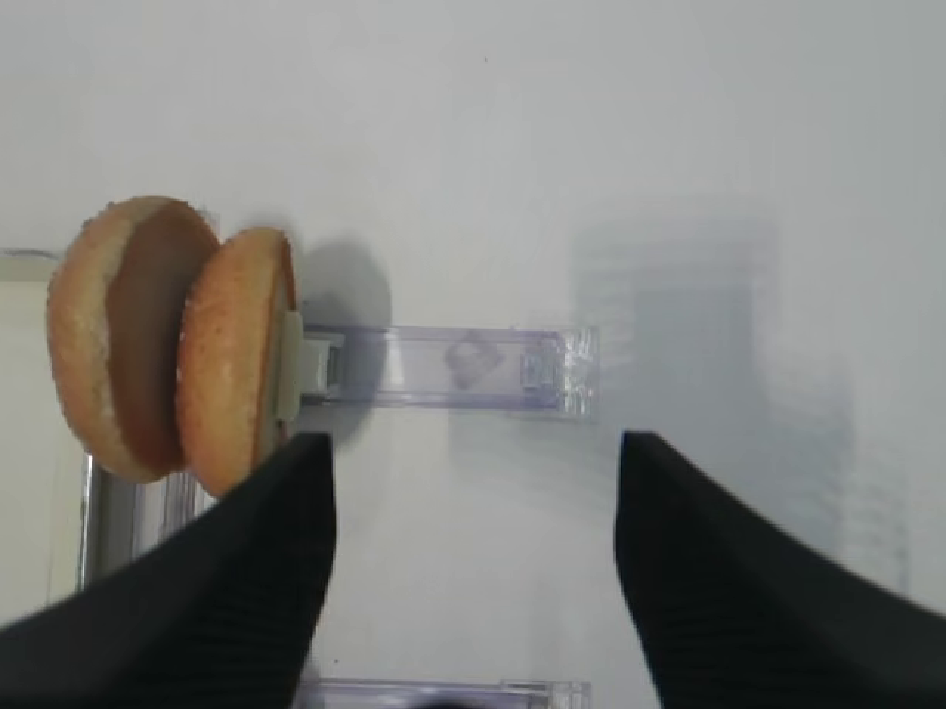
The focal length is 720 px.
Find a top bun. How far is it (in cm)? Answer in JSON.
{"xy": [120, 287], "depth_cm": 20.4}
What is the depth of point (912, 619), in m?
0.07
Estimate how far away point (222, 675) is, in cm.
7.2
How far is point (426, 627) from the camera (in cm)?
30.2
